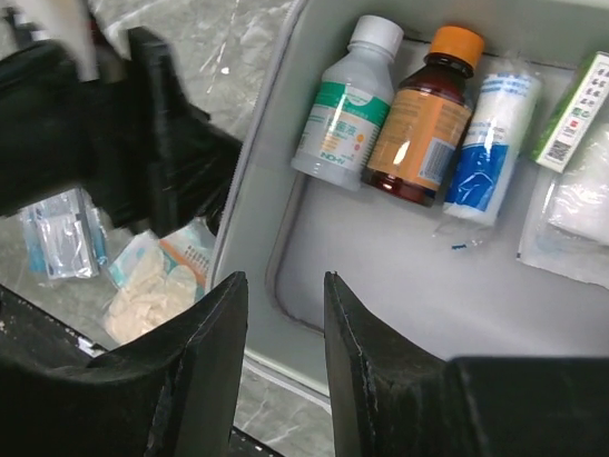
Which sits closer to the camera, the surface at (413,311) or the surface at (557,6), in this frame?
The surface at (557,6).
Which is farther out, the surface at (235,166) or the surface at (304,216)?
The surface at (304,216).
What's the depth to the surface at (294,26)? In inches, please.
9.0 inches.
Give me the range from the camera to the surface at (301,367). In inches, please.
9.3 inches.
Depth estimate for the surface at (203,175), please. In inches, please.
9.4 inches.
